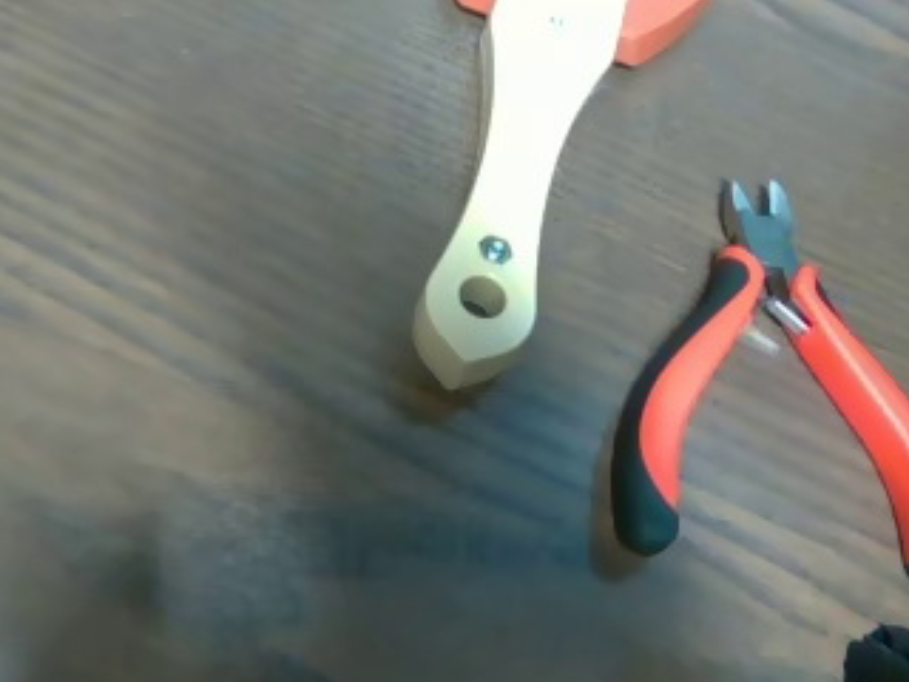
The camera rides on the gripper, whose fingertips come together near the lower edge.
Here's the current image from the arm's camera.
Checking alignment with the cream handle at [561, 1]: does the arm go left or right? Right
Would the gripper still be short of the cream handle at [561, 1] after advancing 10 cm in the direction it points? True or false? True
Does the hand have to go higher or lower in its camera image to point at the cream handle at [561, 1]? Up
